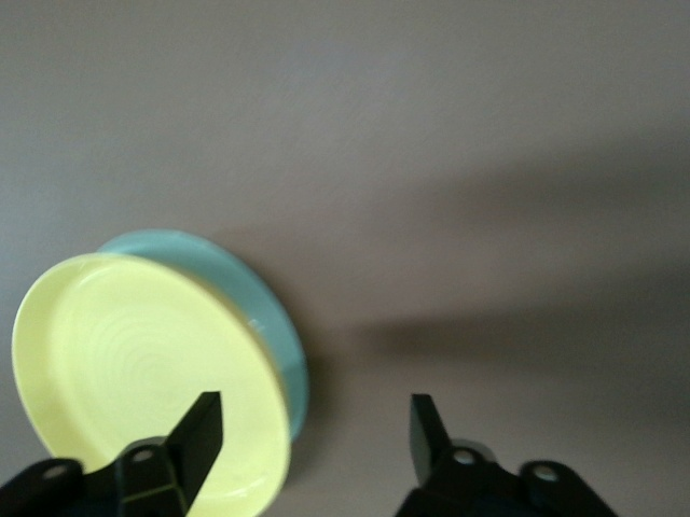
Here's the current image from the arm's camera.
Prompt: Guess how far the green plate located at 259,302 is from the lens.
Response: 9.4 in

Prompt: Please determine how far apart the surface at 493,376 and the surface at 615,51 are.
Response: 6.2 in

Prompt: How far from the camera would you say the surface at 490,177 is?
Response: 7.6 in

